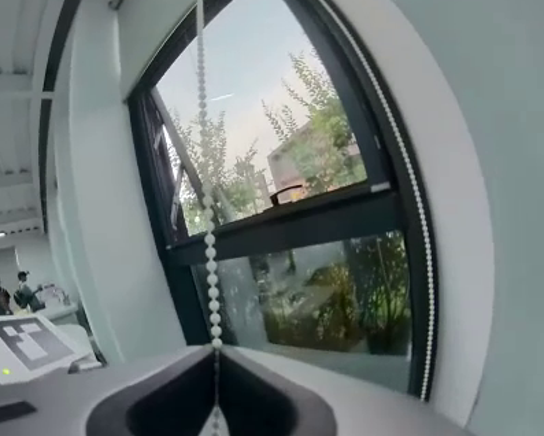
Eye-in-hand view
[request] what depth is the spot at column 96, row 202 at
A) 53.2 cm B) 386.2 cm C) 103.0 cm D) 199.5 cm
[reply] A)
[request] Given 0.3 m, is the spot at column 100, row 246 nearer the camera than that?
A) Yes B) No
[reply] B)
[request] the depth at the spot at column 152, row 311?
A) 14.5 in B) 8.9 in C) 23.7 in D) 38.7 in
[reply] C)
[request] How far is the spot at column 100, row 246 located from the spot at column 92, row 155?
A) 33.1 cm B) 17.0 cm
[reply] A)
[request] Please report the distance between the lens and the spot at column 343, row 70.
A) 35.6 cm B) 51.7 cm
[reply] A)
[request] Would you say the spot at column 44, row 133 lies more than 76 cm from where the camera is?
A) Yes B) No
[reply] A)
